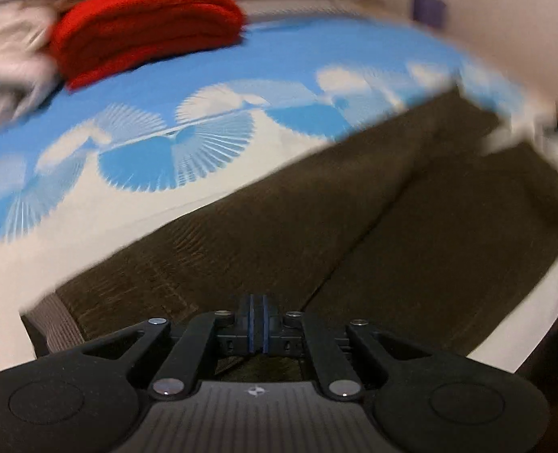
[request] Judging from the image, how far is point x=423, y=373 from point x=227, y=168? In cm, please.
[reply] ~38.0 cm.
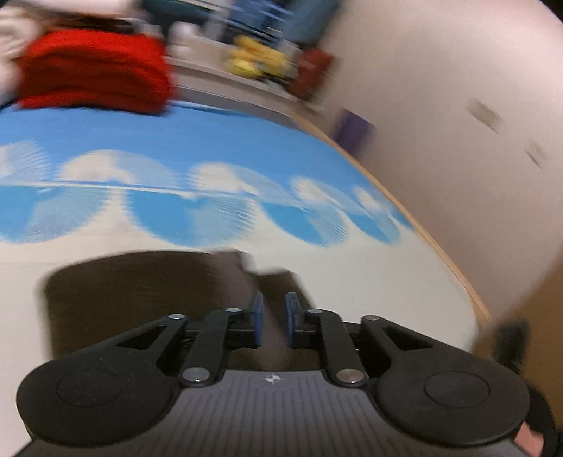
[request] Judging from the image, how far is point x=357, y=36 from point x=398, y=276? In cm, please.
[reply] ~150.3 cm.
